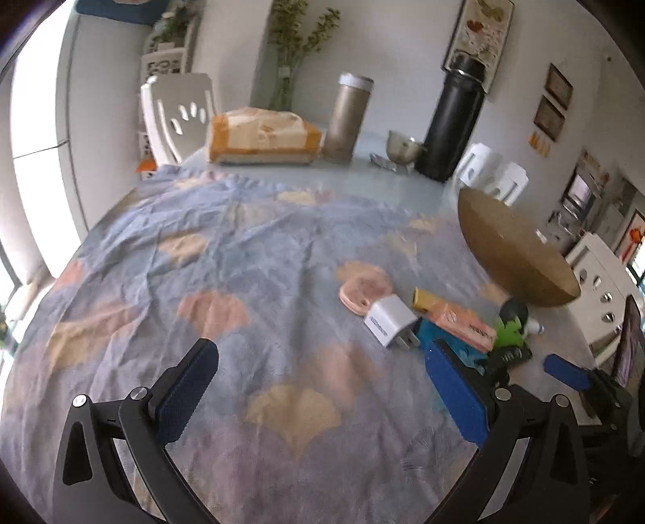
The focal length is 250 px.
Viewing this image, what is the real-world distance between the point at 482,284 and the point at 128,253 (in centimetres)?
41.1

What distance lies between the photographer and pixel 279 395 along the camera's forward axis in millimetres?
136

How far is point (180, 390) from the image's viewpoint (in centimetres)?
7.0

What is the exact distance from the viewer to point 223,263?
0.669 ft

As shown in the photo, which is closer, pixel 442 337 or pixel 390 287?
pixel 442 337

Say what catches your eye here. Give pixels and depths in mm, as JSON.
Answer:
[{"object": "cloth-covered counter", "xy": [250, 258], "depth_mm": 216}, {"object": "charger", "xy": [389, 321], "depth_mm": 171}]

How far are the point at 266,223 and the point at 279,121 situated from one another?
0.244 metres

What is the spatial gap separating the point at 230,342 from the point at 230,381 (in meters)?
0.029

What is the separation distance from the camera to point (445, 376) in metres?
0.086

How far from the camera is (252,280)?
0.199m

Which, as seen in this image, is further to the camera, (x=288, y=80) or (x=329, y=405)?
(x=288, y=80)

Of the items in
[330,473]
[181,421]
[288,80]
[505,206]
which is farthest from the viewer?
[288,80]

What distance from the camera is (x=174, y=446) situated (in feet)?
0.303

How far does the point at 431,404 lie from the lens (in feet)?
0.490

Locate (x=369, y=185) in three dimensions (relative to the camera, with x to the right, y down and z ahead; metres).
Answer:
(0.089, -0.152, 0.427)

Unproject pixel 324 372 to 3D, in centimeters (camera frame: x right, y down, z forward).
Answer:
(0.3, 6.8, 15.5)

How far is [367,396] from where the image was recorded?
147mm

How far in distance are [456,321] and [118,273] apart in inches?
11.12
